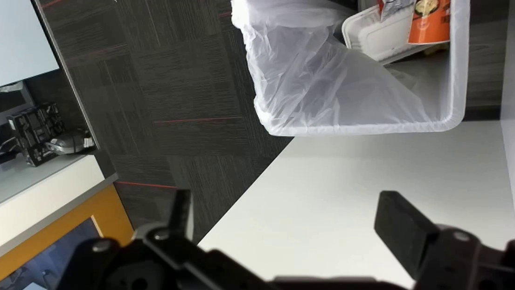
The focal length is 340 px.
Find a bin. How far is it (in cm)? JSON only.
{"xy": [328, 92], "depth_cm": 75.3}
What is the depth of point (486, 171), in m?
0.83
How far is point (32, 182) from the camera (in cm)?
236.4
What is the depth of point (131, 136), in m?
2.37
